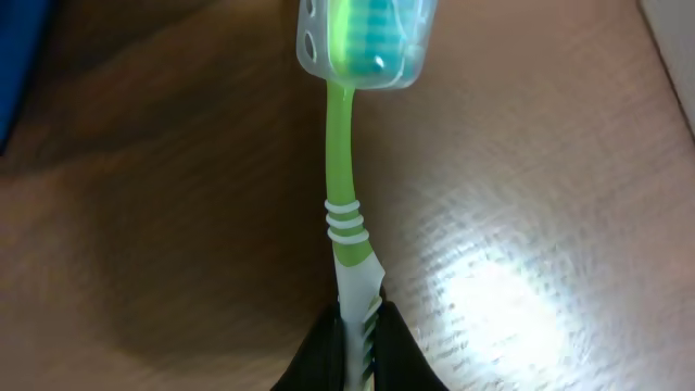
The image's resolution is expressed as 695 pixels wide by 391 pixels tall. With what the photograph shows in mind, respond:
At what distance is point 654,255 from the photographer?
3.81 inches

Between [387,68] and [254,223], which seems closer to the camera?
[387,68]

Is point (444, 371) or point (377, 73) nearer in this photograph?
point (377, 73)

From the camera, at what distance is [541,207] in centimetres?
9.3

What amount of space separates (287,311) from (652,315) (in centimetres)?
10.5

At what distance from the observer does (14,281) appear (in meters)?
0.09

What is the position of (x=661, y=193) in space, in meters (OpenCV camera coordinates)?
(0.083, -0.001, 0.093)

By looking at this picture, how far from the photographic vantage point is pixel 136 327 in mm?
98

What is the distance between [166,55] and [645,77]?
0.12m

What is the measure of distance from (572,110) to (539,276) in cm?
4.5

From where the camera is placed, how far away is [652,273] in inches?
3.85

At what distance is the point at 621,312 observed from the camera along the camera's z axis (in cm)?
10.0

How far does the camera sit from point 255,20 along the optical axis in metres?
0.08

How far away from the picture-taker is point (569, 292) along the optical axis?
0.322 feet

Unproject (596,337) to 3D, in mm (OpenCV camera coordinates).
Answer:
(72, 41, 101)

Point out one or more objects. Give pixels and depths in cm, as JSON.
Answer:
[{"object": "green plastic toothbrush", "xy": [346, 235], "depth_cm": 8.8}]

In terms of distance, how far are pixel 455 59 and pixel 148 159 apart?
3.13 inches
